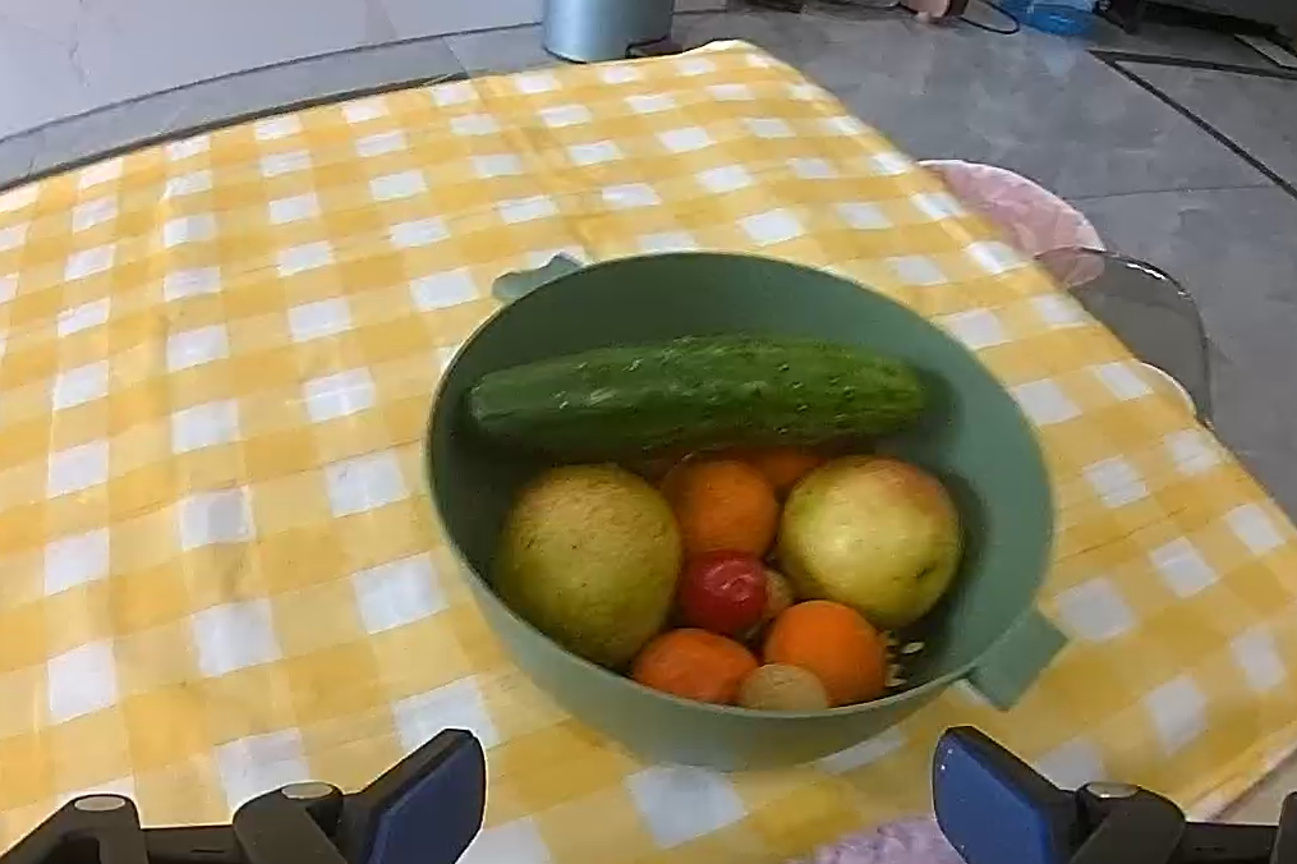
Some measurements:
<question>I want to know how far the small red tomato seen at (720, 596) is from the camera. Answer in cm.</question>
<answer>29.3 cm</answer>
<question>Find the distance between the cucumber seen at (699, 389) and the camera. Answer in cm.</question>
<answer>29.4 cm</answer>
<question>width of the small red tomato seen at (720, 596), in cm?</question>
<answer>2.8 cm</answer>
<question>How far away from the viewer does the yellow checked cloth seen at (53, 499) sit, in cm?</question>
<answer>32.8 cm</answer>
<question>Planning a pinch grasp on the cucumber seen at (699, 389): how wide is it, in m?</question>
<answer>0.036 m</answer>
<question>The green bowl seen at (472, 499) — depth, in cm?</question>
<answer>28.3 cm</answer>
